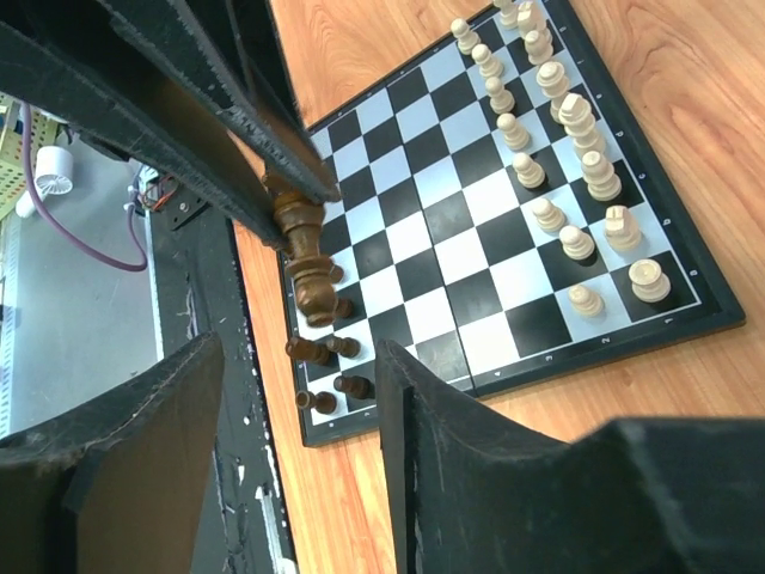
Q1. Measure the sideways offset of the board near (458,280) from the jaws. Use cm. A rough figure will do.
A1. Right: 10 centimetres

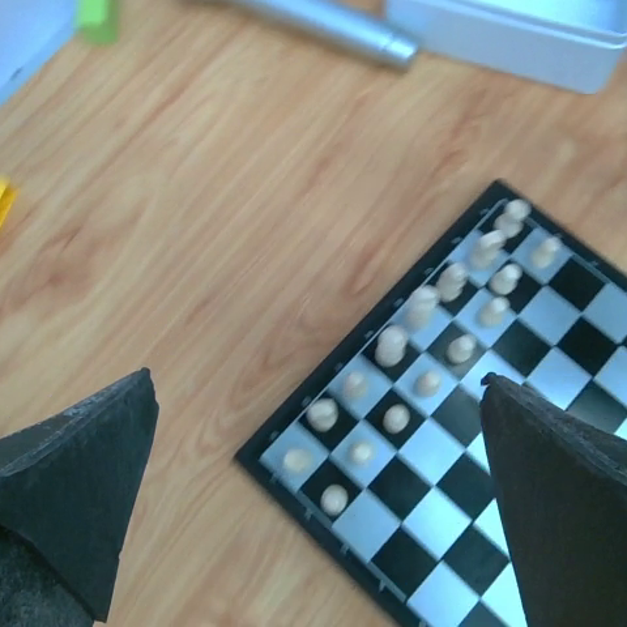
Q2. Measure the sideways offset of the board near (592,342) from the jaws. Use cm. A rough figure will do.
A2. Right: 19 centimetres

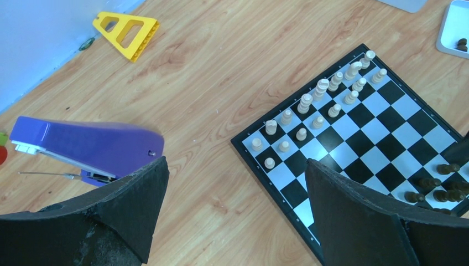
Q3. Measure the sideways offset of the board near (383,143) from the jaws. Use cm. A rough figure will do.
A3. Right: 22 centimetres

